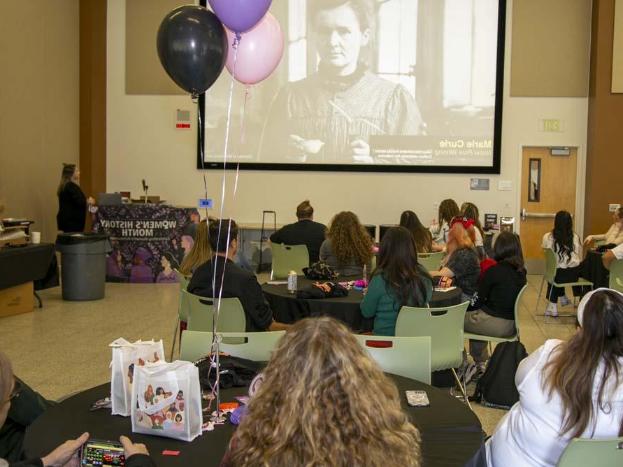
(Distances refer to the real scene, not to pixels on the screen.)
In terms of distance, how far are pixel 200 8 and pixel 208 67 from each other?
30 cm

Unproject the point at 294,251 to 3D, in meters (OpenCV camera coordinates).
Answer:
(-0.17, 0.17, 6.77)

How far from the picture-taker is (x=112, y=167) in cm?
1161

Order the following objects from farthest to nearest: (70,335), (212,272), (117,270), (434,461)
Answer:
(117,270) → (70,335) → (212,272) → (434,461)

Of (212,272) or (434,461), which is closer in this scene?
(434,461)

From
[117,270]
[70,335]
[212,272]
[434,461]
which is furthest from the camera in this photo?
[117,270]

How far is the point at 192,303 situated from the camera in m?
4.29

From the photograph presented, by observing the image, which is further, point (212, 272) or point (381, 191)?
point (381, 191)

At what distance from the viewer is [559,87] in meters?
10.3

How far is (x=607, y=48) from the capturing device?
9.81 meters

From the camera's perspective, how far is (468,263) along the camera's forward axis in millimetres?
5405

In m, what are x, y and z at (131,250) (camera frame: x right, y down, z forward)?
(-2.41, 0.23, 9.39)

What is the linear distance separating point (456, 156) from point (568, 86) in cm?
198

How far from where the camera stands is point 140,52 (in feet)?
37.0

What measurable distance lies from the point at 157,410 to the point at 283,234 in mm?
5047

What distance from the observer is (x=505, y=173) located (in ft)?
34.4

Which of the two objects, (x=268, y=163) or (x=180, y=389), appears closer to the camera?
(x=180, y=389)

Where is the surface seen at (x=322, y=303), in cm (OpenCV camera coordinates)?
(8, 47, 461)

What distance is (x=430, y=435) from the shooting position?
2.18 metres

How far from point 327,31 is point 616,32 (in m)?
4.29

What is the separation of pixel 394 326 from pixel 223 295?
41.9 inches

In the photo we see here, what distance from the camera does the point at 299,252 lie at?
6743mm

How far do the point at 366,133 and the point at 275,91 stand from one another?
1.58 metres
